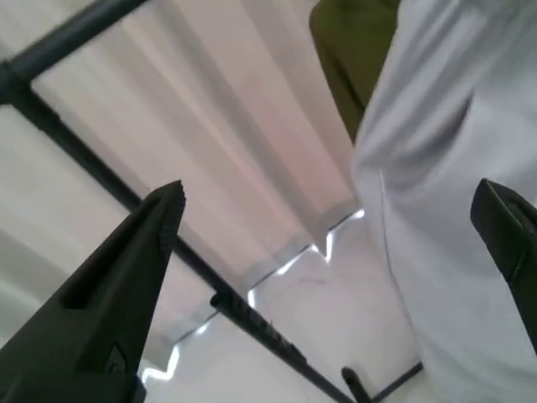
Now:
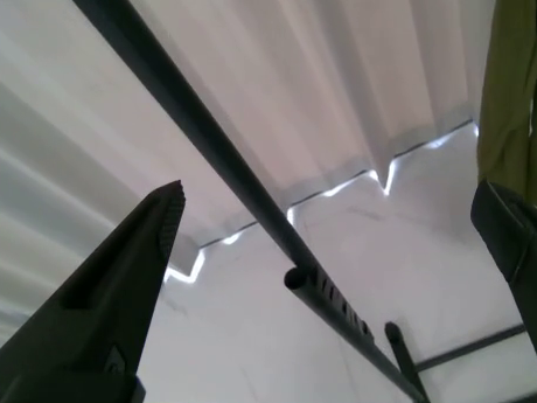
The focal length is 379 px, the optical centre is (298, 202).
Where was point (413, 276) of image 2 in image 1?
[359, 324]
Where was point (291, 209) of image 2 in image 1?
[251, 291]
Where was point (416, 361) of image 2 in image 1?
[372, 396]
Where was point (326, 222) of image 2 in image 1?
[281, 296]
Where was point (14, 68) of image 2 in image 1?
[1, 208]
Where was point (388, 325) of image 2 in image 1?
[344, 369]
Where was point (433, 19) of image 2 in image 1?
[326, 120]
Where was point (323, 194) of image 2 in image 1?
[276, 273]
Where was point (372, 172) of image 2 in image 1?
[313, 245]
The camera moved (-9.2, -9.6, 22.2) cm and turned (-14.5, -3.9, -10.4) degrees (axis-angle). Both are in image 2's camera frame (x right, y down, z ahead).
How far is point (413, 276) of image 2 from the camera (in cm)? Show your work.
Match in image 1: (359, 324)
Lens distortion: small
With the camera's turn undone = (359, 324) rotated by (14.5, 3.9, 10.4) degrees = (368, 236)
Parallax in x = 368 - 413 = -45 px
Pixels from centre = 368 - 298 = 70 px
Depth = (focal length * move right - pixels from centre * move ahead) / parallax = (379 * (-9.2) - 70 * 22.2) / (-45) = (-3486.8 - 1554) / (-45) = -5040.8 / (-45) = 112.0 cm
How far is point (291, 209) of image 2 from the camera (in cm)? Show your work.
Match in image 1: (251, 291)
Lens distortion: small
With the camera's turn undone = (251, 291) rotated by (14.5, 3.9, 10.4) degrees = (272, 186)
Parallax in y = 186 - 209 = -23 px
Pixels from centre = 186 - 202 = -16 px
Depth = (focal length * move down - pixels from centre * move ahead) / parallax = (379 * (-9.6) - (-16) * 22.2) / (-23) = (-3638.4 - (-355.2)) / (-23) = -3283.2 / (-23) = 142.7 cm
